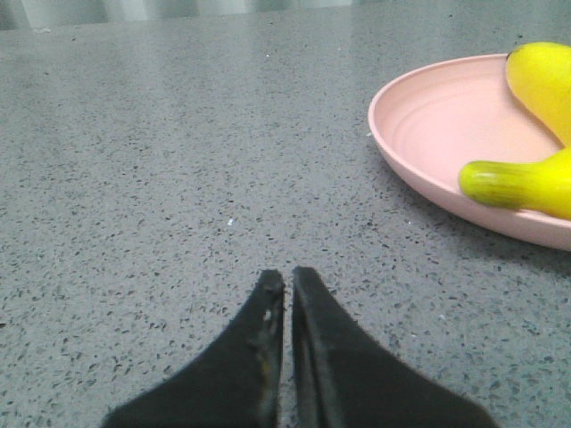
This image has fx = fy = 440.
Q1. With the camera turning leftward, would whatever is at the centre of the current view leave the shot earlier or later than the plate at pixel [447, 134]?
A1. Later.

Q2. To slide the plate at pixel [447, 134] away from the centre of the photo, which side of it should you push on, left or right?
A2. Left.

